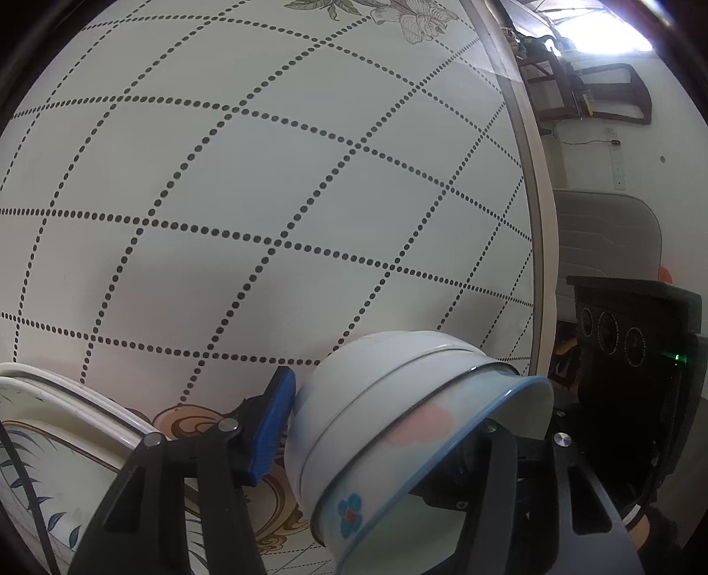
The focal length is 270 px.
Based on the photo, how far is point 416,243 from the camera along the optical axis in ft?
0.476

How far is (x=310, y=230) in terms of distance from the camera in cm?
11.8

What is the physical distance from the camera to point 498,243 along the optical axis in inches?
7.00

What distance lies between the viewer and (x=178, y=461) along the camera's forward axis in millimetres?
61

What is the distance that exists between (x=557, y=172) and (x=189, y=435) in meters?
1.976

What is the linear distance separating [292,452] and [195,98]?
0.156 meters

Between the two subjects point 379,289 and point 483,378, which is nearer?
point 483,378

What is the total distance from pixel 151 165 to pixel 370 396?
12.6cm

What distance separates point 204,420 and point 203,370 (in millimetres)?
30

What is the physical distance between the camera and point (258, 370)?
4.85 inches

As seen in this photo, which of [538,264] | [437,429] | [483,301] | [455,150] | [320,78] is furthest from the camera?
[538,264]

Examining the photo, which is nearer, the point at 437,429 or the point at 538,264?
the point at 437,429

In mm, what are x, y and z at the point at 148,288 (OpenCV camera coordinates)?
(-88, -6, 91)

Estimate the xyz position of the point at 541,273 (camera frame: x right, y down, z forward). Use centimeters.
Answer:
(18.3, -2.7, 22.1)

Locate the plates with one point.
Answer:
(58,465)

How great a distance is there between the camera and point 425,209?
14.2 centimetres

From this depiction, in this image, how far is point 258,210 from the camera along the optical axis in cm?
10.6

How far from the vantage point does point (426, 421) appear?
70 mm
